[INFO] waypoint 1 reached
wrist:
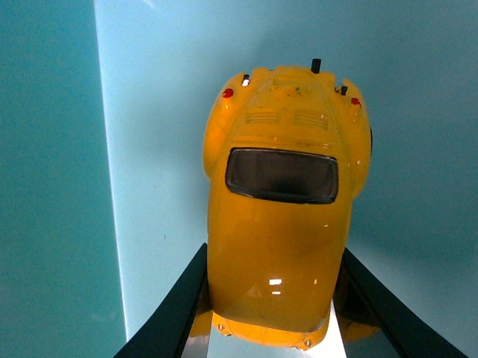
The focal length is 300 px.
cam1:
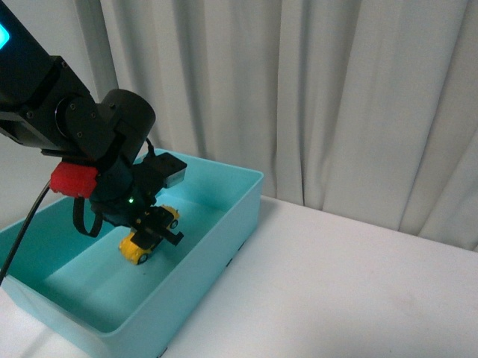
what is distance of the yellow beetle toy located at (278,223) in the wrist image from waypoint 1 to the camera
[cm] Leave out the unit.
7.1
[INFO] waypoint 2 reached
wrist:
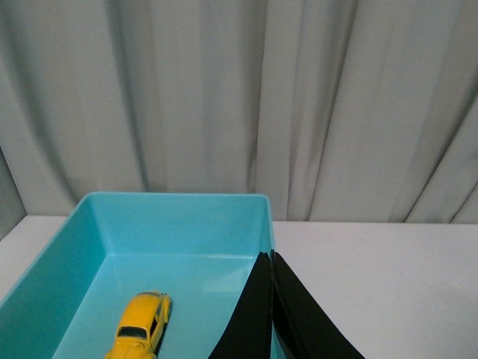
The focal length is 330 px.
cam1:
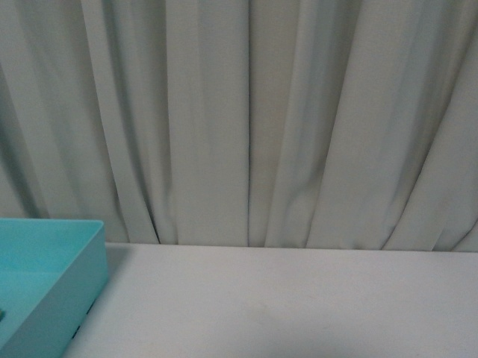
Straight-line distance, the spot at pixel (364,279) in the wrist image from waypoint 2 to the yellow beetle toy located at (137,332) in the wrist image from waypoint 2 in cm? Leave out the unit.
30.0
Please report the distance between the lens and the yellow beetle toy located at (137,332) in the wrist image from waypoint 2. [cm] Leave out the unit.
31.3
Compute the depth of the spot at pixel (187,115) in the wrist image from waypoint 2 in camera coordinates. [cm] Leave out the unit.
43.2
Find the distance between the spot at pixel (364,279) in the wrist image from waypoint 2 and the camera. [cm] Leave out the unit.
44.3
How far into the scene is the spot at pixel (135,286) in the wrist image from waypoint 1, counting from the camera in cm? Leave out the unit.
14.7
